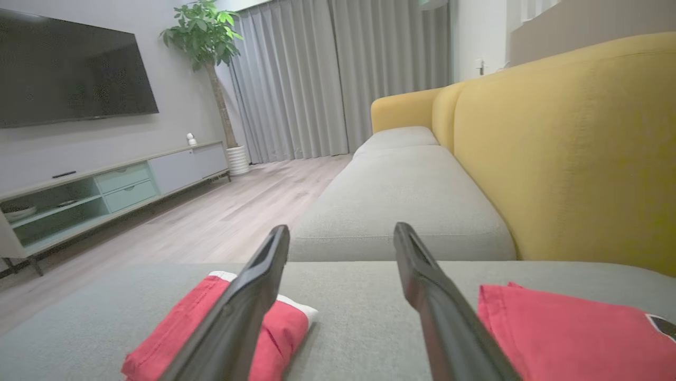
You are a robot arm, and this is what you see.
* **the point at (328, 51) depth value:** 3.40 m
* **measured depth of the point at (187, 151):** 2.55 m
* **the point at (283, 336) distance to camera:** 0.26 m
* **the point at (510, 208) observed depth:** 0.61 m
